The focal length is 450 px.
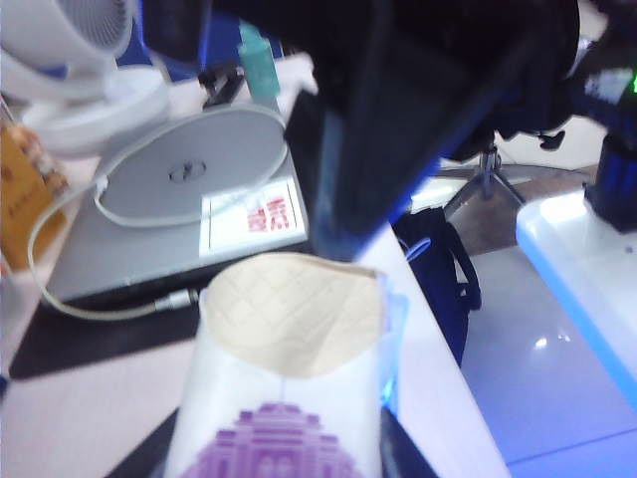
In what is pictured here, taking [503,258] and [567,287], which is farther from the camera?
[503,258]

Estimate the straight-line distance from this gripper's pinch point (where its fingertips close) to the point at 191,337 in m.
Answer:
0.261

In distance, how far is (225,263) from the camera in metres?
0.367

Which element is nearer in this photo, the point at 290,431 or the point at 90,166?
the point at 290,431

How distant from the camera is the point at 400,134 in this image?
0.120 meters

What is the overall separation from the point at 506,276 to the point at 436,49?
50.80 inches

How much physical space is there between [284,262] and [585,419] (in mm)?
1115

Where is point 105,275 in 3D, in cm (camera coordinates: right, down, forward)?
(-18.2, 2.9, 37.2)

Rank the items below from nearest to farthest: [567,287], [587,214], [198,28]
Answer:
1. [198,28]
2. [567,287]
3. [587,214]

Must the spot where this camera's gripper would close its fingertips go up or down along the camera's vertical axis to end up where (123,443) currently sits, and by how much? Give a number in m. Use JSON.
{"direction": "down", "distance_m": 0.089}

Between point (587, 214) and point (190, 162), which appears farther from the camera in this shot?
point (190, 162)

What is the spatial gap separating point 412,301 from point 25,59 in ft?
1.711

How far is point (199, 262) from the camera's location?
36.7 centimetres

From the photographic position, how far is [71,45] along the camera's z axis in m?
0.512

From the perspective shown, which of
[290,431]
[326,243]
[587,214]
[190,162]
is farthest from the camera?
[190,162]

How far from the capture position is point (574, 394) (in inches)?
40.25

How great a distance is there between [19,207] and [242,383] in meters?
0.450

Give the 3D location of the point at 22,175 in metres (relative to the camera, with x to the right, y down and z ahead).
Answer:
(-0.298, -0.063, 0.444)

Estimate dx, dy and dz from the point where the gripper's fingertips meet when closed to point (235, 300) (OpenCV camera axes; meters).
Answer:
(-0.011, -0.025, 0.004)

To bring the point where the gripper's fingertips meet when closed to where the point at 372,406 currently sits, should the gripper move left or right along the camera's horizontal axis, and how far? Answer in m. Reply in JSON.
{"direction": "right", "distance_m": 0.018}

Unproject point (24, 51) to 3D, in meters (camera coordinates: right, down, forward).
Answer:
(-0.344, -0.215, 0.514)

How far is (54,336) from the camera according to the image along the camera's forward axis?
0.359m

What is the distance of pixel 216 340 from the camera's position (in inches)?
3.68

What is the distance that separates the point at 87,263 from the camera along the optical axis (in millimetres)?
389

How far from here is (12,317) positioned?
0.378 m

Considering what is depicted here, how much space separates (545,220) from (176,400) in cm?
30.9

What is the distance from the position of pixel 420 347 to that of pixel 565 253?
0.136 metres
